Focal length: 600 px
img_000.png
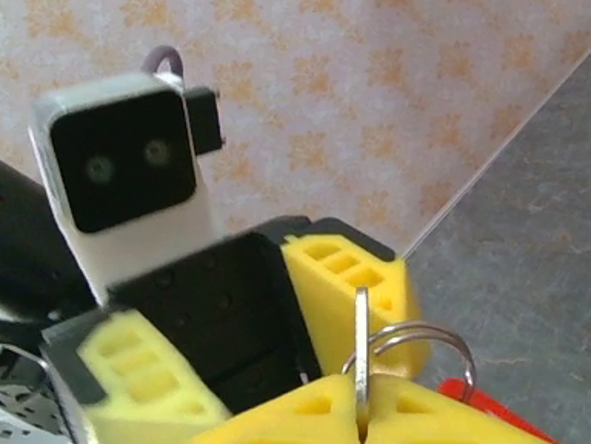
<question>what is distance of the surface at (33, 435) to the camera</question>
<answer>48.3 centimetres</answer>
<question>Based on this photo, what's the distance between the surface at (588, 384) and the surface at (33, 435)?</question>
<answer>42.5 centimetres</answer>
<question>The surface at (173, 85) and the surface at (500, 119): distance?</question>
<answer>68.4 centimetres</answer>
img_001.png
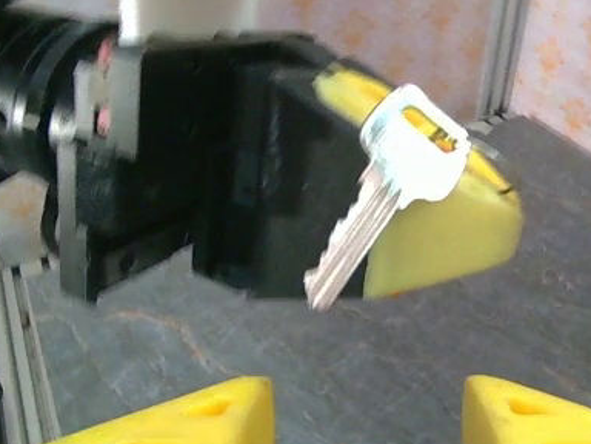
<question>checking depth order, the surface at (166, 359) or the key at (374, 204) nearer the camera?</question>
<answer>The key at (374, 204)</answer>
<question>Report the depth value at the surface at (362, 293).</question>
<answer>14.5 centimetres</answer>
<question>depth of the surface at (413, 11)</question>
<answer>78.7 centimetres</answer>
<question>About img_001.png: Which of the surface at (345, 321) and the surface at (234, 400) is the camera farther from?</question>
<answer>The surface at (345, 321)</answer>
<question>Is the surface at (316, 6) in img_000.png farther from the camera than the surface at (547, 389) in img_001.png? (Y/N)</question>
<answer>Y</answer>
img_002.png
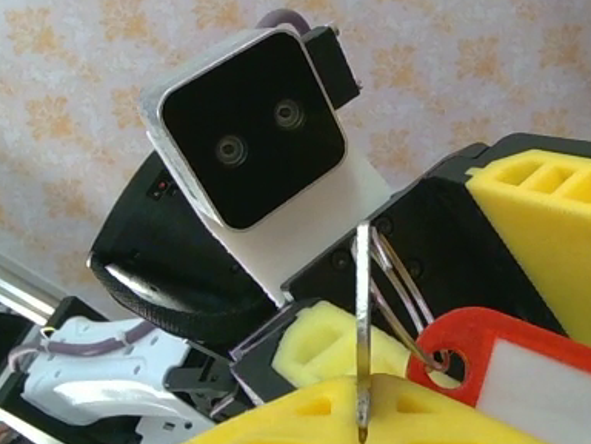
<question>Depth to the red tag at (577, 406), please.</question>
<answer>9.2 centimetres</answer>
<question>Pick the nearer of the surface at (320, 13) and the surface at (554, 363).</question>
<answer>The surface at (554, 363)</answer>
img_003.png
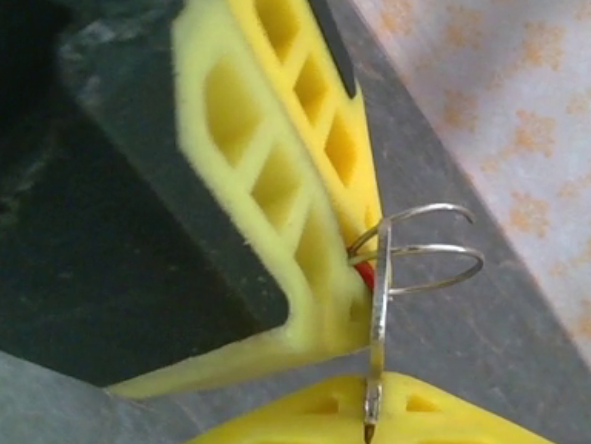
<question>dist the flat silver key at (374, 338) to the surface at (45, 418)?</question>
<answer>33.5 centimetres</answer>
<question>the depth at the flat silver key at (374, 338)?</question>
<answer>9.0 centimetres</answer>
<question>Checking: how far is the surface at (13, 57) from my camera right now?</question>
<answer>5.4 centimetres</answer>
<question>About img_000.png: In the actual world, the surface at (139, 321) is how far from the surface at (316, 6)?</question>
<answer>58.0 centimetres</answer>
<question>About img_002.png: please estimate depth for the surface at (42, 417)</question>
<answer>46.1 centimetres</answer>
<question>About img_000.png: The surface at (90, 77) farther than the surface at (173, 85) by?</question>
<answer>46.5 centimetres</answer>
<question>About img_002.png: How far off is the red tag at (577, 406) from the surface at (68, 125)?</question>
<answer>66.3 centimetres</answer>
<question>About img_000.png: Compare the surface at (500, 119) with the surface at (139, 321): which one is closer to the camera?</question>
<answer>The surface at (139, 321)</answer>
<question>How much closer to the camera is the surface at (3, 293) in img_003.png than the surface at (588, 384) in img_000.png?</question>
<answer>38.6 centimetres</answer>
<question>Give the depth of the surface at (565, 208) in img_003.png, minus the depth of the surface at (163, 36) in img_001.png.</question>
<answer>46.6 centimetres</answer>
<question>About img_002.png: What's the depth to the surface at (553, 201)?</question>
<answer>13.0 centimetres</answer>
